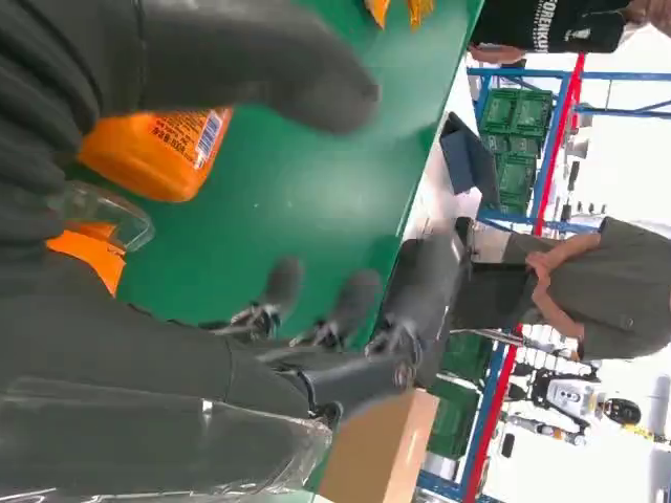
(1) Compared with the surface at 462,358, is the surface at 77,224 closer to the camera?
Solution: yes
(2) Between the bottle located at 154,151 and the surface at 469,359, how far is it? Reply in plain English.
Solution: Straight-line distance, the surface at 469,359 to the bottle located at 154,151: 96.5 in.
(3) How far does the bottle located at 154,151 lie from the point of view of this shot? Answer in a sentence.
Solution: The z-distance from the camera to the bottle located at 154,151 is 10.9 in.
(4) Distance of the surface at 500,306 from the lens? Answer in a sentence.
Solution: Seen from the camera, the surface at 500,306 lies at a depth of 53.9 in.
(5) What distance is the surface at 159,129 from the camera at? Answer in a sentence.
Solution: The surface at 159,129 is at a depth of 10.9 in.
(6) does the surface at 533,278 sit further than 20 in away from the lens
Solution: yes
(7) What depth does the camera see the surface at 469,359 at? Answer in a sentence.
Solution: The surface at 469,359 has a depth from the camera of 97.4 in.
(8) How much distance separates the camera from the surface at 381,466? Answer in a sentence.
Solution: The depth of the surface at 381,466 is 27.5 in.
